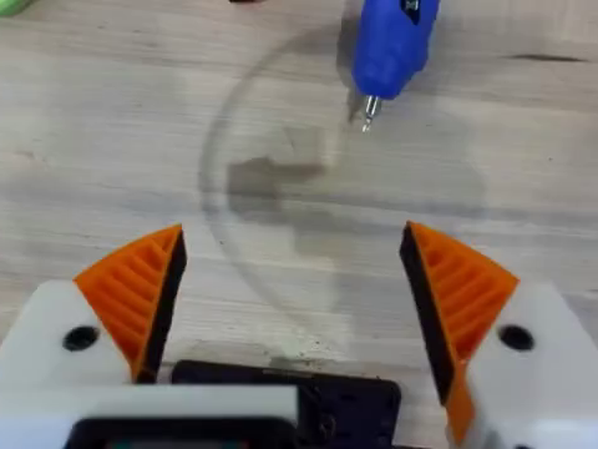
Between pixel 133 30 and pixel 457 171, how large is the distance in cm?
25.8

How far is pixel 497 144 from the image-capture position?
342mm

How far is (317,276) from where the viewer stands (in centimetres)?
37.6

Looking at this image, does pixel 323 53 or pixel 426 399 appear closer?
pixel 323 53

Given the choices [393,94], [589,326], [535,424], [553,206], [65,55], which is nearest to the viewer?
[535,424]

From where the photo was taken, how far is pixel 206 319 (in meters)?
0.389

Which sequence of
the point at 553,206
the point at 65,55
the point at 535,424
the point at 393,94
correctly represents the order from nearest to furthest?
the point at 535,424, the point at 393,94, the point at 65,55, the point at 553,206

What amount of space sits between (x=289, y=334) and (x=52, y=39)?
0.292 metres

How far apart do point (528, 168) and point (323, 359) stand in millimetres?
228

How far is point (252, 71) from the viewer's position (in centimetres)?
32.6

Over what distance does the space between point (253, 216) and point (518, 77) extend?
0.219 meters

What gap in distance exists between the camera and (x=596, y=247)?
1.208 ft

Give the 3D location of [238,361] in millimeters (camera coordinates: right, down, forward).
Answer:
(-53, 120, 402)

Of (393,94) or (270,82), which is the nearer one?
(393,94)

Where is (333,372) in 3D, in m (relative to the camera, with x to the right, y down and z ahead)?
(0.030, 0.130, 0.405)

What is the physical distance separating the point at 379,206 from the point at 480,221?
0.264 feet

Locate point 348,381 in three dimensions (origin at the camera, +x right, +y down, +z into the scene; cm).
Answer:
(4.3, 13.6, 40.0)

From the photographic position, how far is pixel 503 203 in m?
0.357

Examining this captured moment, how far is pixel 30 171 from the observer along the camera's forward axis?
1.143 feet

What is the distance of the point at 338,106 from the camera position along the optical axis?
1.094 ft

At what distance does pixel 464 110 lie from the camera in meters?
0.335

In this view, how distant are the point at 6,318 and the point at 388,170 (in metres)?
0.346

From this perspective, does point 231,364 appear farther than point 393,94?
Yes
